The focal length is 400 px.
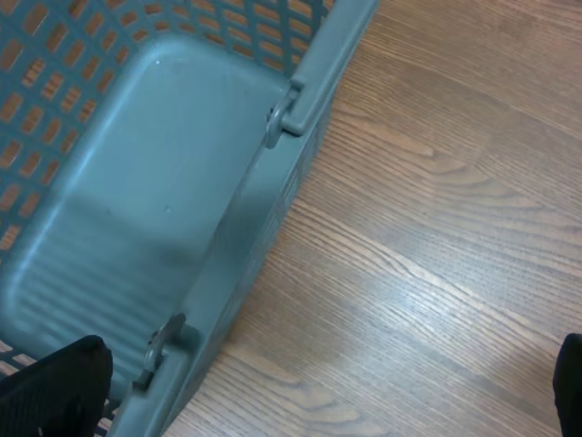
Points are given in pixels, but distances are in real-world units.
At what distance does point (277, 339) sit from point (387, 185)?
0.661 feet

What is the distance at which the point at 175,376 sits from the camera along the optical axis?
142 millimetres

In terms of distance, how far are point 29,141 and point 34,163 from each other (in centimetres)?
3.1

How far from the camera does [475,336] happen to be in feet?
1.276

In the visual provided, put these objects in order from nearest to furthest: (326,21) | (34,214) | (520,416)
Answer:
(326,21) < (520,416) < (34,214)

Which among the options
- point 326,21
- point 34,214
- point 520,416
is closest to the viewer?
point 326,21

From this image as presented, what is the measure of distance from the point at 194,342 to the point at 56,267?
35.5 cm

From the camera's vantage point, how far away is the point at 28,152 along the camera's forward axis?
15.46 inches

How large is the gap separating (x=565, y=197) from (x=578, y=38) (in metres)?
0.196

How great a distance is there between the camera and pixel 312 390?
0.396 m

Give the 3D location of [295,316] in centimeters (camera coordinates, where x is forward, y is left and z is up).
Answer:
(41.1, -0.5, -10.2)

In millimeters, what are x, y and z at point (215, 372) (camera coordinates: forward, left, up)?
(409, 77, -157)

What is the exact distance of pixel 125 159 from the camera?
1.473ft

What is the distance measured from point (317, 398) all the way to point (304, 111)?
0.330 metres

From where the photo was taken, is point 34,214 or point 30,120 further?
point 34,214

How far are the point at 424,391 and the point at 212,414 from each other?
0.215 metres

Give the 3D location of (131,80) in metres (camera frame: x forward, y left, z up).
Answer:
(0.462, 0.180, 0.157)

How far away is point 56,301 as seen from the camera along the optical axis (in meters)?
0.425

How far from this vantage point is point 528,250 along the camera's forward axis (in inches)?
15.70

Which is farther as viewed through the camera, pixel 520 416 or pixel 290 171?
pixel 520 416

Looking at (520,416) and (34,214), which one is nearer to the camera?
(520,416)

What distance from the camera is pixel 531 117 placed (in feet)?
1.394

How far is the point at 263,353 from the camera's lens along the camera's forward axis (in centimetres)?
40.7
